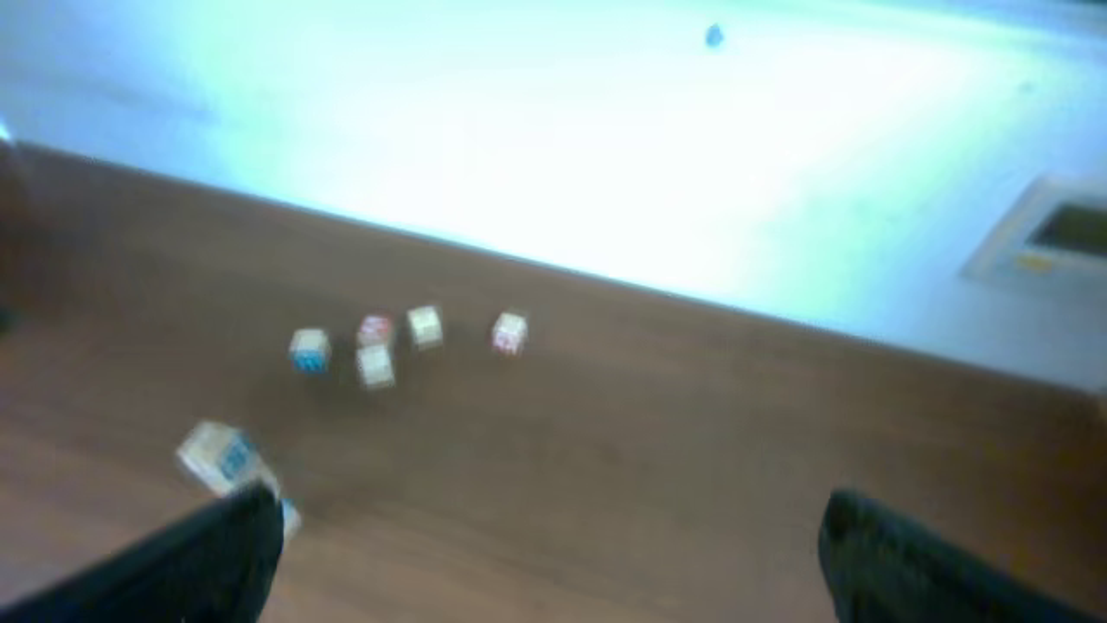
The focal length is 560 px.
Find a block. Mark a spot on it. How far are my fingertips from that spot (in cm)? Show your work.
Where the fingertips would meet: at (547, 516), depth ≈ 9.5 cm
Block: at (308, 352), depth ≈ 62.2 cm
Forward = object depth - fingertip depth = 62.2 - 9.5 = 52.7 cm
Right of the fingertips ≈ -26.6 cm
Down from the fingertips ≈ 1.2 cm
Distance = sqrt(forward^2 + right^2 + down^2) = sqrt(52.7^2 + (-26.6)^2 + 1.2^2) = 59.0 cm
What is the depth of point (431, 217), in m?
0.792
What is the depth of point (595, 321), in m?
0.726
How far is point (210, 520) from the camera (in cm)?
7.6
